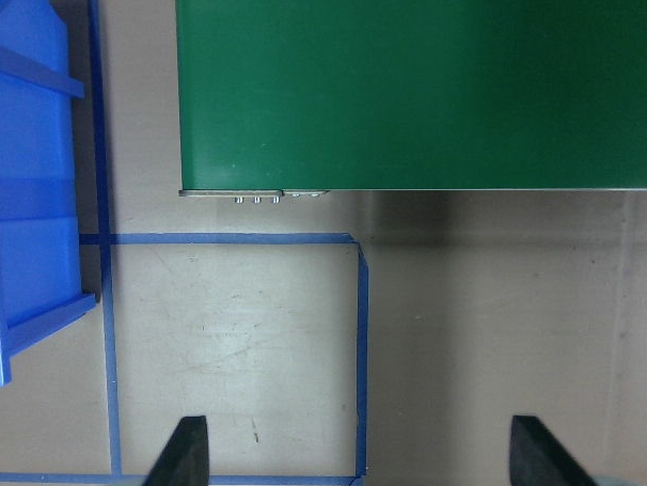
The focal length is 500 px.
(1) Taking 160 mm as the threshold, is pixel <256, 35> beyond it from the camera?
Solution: Yes.
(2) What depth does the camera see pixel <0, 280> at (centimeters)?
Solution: 33.1 cm.
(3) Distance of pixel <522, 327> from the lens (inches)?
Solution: 18.3 in.
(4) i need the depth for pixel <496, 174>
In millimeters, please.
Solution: 379 mm.
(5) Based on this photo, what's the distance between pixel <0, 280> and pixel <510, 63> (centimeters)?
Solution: 39.2 cm.
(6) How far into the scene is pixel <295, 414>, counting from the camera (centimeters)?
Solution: 47.8 cm.
